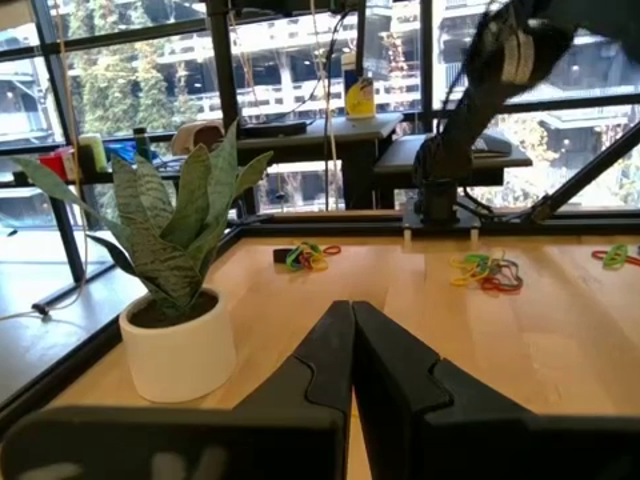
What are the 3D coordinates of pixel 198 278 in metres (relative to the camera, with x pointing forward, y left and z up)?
(0.383, 0.110, -0.034)

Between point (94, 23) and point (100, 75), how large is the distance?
377 millimetres

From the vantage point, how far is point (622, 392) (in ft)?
1.157

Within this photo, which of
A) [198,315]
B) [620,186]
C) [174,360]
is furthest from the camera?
[620,186]

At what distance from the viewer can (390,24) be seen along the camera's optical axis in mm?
1983

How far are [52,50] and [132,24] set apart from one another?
85.4 cm

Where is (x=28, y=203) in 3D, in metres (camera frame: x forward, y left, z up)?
(4.232, 2.968, 0.374)

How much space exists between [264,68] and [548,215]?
1.871 meters

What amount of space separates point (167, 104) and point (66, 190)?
334.1 cm

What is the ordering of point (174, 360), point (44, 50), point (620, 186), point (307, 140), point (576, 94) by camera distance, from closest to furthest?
point (174, 360) < point (307, 140) < point (620, 186) < point (576, 94) < point (44, 50)

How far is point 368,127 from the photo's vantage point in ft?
3.721

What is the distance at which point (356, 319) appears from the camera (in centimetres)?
9.2

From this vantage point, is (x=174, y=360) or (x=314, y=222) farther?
(x=314, y=222)

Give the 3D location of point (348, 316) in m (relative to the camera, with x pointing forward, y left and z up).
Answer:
(0.094, -0.006, -0.017)

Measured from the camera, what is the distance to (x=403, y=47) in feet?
6.552

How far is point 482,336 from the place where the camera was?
1.456 ft

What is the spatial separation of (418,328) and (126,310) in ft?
0.970

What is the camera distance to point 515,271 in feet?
1.911

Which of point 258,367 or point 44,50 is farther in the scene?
point 44,50

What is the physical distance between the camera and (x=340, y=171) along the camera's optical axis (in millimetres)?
1115

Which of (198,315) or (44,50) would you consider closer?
(198,315)

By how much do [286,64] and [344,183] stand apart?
1357mm

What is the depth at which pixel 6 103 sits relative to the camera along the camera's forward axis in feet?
12.177
